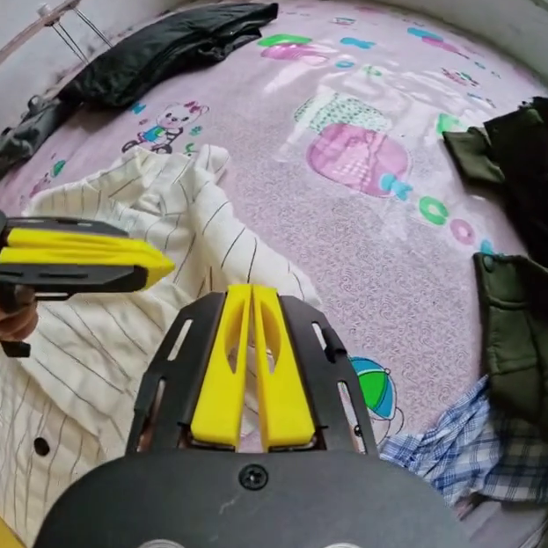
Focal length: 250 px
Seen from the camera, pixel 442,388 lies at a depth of 183 mm.
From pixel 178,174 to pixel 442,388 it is 367 mm.
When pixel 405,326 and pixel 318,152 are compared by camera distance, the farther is pixel 318,152.
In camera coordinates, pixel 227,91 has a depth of 363 mm.
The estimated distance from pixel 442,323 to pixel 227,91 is 463 mm.
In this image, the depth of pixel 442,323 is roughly 204 mm.
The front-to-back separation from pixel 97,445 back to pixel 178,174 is 113 mm.
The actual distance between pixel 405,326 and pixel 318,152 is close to 220 mm.
